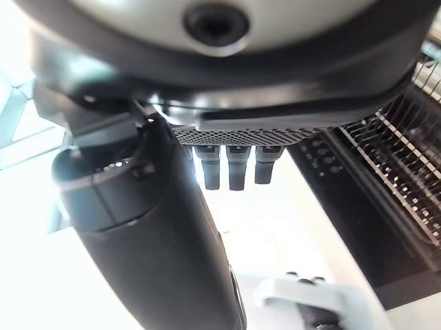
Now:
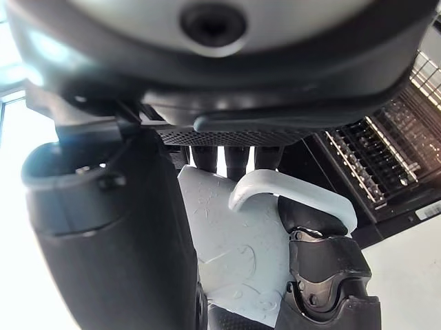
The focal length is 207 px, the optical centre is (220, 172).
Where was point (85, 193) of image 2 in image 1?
moved
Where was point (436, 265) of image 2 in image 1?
out of view
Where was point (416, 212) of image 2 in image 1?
out of view
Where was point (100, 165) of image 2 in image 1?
moved
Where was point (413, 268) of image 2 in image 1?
out of view
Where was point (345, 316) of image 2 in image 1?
out of view
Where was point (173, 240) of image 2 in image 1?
on the gripper
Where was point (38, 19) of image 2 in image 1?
on the gripper
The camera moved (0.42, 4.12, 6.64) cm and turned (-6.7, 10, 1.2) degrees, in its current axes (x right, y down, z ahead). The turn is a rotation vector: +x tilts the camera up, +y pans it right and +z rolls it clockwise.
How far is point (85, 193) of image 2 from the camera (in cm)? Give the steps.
Same point in image 1: it moved, so can't triangulate
Depth by eye ≈ 5.0 cm
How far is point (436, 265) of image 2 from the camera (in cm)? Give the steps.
Same point in image 1: out of view, so can't triangulate
Depth by eye ≈ 31.0 cm
